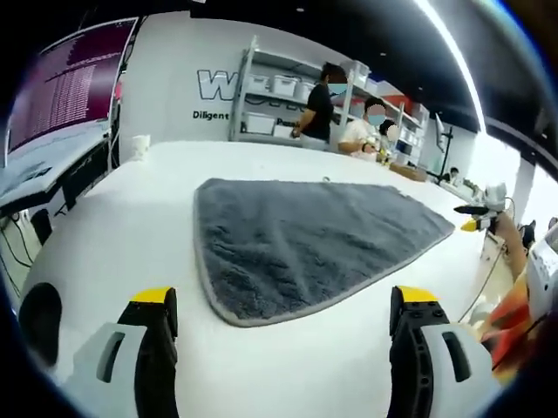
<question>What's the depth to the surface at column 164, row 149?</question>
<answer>68.7 cm</answer>
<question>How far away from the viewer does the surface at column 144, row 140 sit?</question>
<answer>46.4 cm</answer>
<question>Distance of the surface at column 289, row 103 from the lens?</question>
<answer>262.4 cm</answer>
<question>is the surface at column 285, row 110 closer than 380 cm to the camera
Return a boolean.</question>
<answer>true</answer>
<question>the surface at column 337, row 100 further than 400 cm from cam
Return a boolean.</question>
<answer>false</answer>
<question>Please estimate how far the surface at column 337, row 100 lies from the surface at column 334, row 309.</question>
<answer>331.2 cm</answer>
